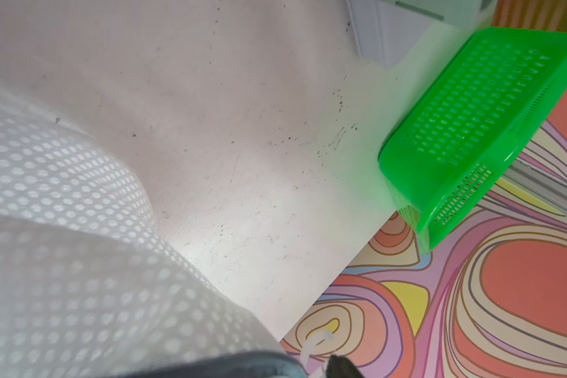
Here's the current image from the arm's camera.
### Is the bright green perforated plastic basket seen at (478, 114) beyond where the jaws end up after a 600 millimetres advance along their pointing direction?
No.

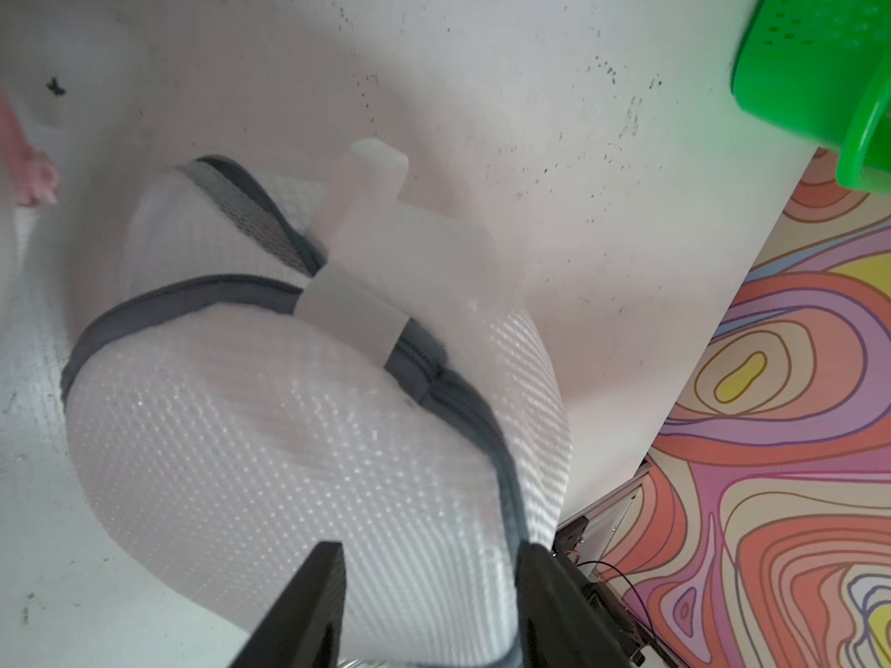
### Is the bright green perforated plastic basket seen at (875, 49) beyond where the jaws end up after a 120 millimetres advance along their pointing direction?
Yes.

